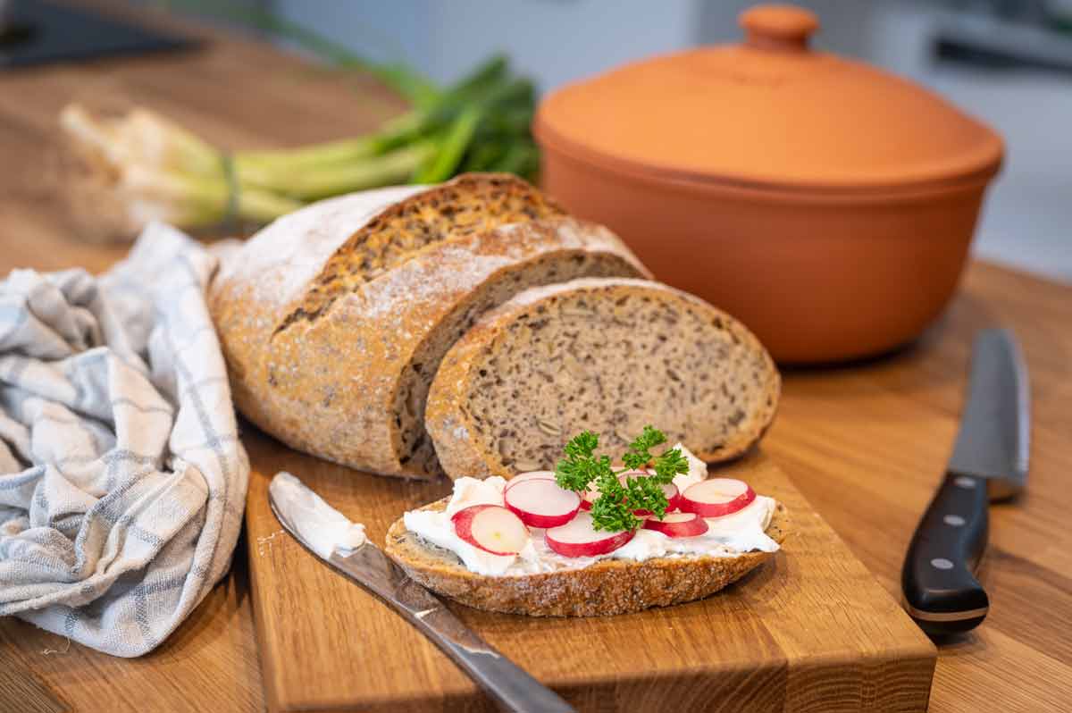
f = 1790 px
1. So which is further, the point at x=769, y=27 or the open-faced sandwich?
point at x=769, y=27
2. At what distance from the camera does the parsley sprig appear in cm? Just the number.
60.5
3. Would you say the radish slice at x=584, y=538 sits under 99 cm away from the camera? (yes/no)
Yes
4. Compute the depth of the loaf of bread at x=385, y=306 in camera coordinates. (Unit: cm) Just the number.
68.4
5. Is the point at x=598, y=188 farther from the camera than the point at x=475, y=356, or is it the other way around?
point at x=598, y=188
